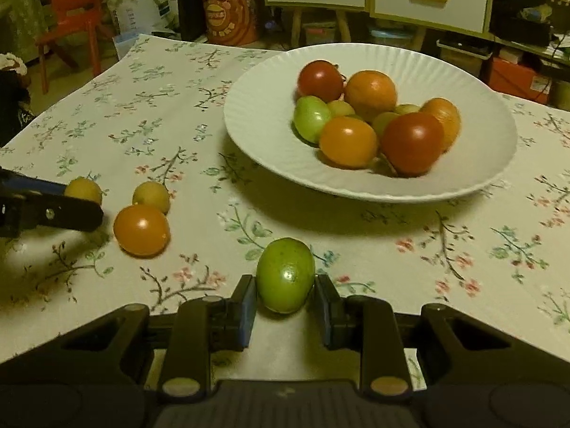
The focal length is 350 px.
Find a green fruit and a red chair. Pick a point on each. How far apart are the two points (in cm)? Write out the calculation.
Green fruit: pixel (286, 275), depth ≈ 14.0 cm
Red chair: pixel (72, 13), depth ≈ 131.5 cm
Gap in the image plane ≈ 141.6 cm
Depth gap = 131.5 − 14.0 = 117.5 cm
Distance = √(gap in the image plane² + depth gap²) = √(141.6² + 117.5²) = 184.0 cm
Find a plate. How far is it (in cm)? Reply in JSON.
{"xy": [477, 160], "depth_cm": 19.8}
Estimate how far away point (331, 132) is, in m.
0.207
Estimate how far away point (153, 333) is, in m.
0.081
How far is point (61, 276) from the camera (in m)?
0.192
